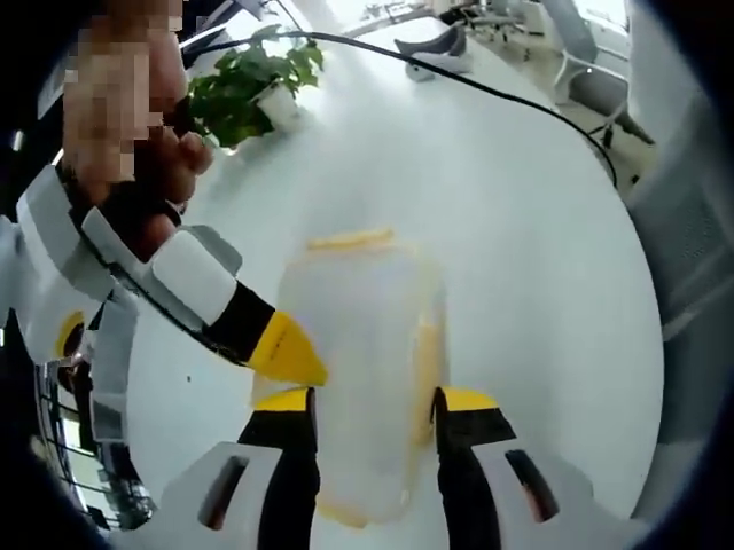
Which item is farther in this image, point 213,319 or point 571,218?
point 571,218

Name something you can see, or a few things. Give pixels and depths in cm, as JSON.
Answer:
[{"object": "smooth white worktop", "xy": [516, 229], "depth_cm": 18.6}]

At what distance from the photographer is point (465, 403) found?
84 mm

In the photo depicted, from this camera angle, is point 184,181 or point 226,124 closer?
point 184,181

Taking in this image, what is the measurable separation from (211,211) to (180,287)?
57.4 centimetres

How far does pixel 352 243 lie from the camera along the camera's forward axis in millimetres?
251

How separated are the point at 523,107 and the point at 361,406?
42.0 cm

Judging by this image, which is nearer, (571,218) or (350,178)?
(571,218)

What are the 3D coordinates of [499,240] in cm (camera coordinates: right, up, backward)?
(10.9, 3.1, -19.0)

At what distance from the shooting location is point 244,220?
380 mm

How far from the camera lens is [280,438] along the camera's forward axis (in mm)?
63

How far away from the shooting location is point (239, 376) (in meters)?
0.245

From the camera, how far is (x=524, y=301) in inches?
6.36

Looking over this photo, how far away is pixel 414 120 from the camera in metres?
0.306

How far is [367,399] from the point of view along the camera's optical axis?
17.9 centimetres

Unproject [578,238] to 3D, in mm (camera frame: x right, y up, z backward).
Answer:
(181, 32, -156)

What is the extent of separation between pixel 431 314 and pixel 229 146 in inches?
25.56
